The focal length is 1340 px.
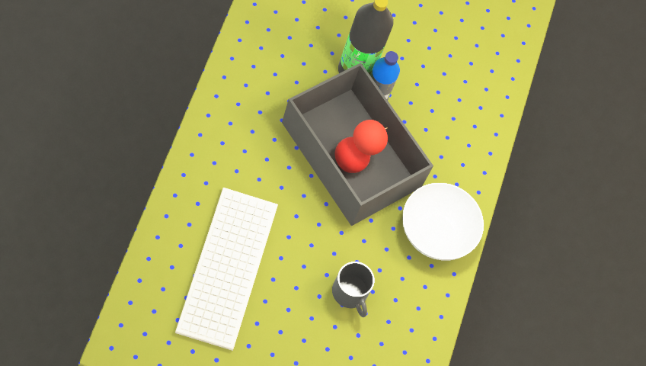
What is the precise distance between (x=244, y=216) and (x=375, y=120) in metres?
0.404

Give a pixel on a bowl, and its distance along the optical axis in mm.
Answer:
(442, 221), 3097 mm

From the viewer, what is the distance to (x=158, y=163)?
12.273ft

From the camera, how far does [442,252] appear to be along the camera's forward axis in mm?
3060

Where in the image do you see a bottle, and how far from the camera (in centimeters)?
(386, 72), 306.9 centimeters

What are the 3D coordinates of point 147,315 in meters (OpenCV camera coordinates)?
(-0.380, 0.286, 2.899)

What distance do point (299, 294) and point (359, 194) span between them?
28.8 centimetres

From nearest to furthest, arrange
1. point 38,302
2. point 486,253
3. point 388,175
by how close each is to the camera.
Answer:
point 388,175
point 38,302
point 486,253

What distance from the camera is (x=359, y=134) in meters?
2.994

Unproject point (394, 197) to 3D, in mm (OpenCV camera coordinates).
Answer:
(163, 34, 3064)

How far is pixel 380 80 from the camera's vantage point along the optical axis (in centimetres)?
308.9

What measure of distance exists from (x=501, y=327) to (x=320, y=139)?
2.975 ft

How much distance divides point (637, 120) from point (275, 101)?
138.2cm

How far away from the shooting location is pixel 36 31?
384.8 cm

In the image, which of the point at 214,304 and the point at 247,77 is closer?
the point at 214,304

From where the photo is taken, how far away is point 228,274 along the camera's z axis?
2.951m

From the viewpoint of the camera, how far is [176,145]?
307.4 cm

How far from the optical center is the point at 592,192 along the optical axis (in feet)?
12.863

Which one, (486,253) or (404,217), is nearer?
(404,217)
